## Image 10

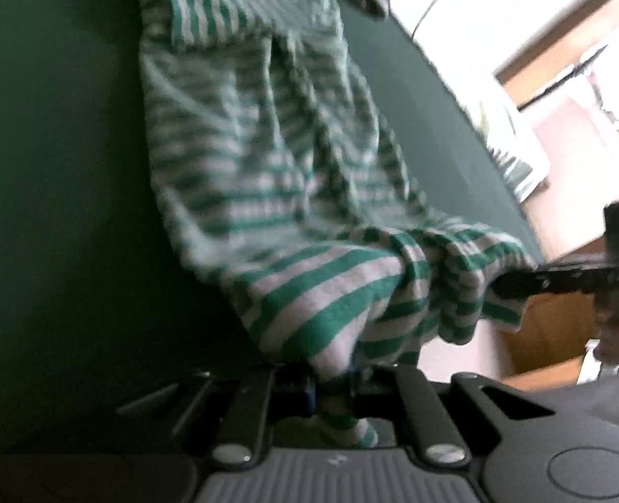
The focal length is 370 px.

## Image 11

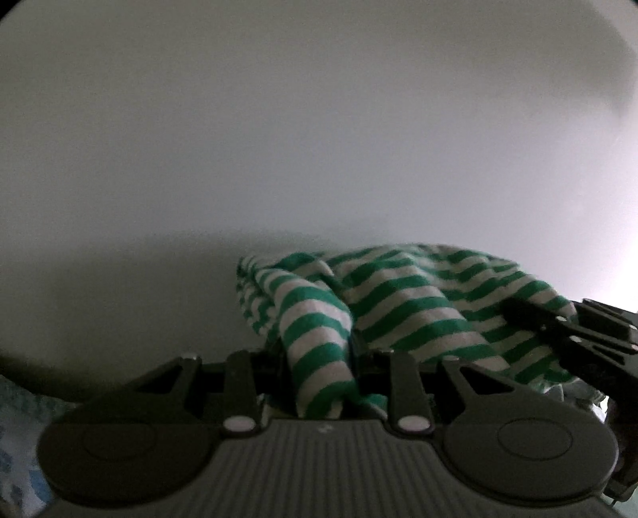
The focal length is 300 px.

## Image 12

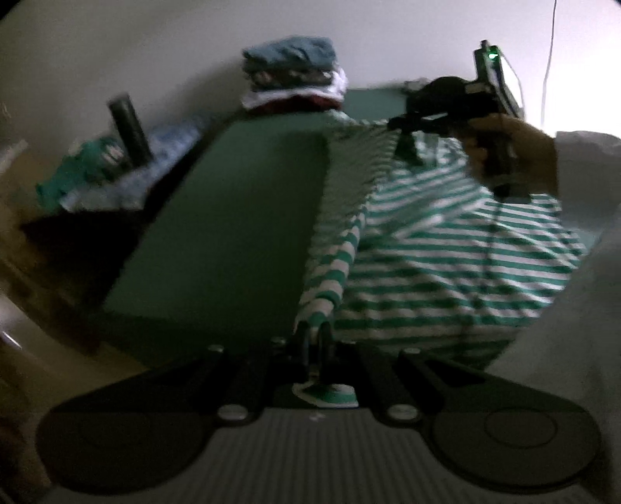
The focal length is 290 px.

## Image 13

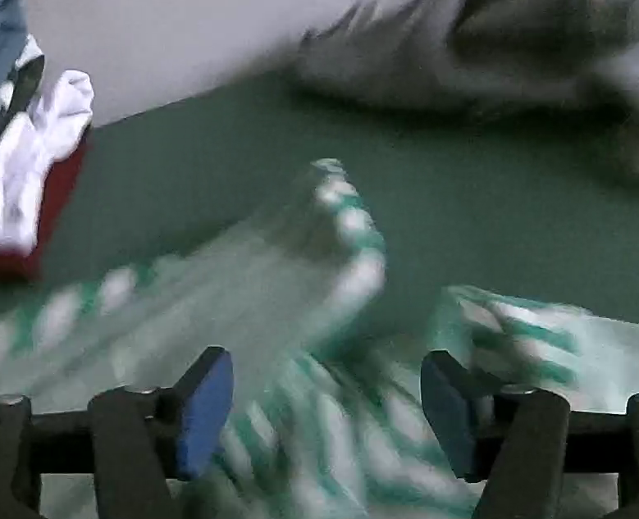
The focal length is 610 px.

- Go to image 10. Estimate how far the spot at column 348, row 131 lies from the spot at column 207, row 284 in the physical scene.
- 20.2cm
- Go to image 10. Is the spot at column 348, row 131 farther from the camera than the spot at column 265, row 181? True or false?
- True
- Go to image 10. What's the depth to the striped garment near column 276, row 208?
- 25.3cm
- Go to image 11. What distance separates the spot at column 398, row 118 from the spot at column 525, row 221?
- 24.0cm
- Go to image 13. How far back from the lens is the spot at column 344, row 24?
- 49.2cm
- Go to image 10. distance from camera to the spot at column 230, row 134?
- 25.6cm
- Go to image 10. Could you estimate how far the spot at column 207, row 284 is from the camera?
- 22.4cm
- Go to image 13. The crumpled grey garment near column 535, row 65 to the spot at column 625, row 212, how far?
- 11.9cm
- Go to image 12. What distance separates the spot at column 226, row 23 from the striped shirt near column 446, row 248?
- 90.7cm
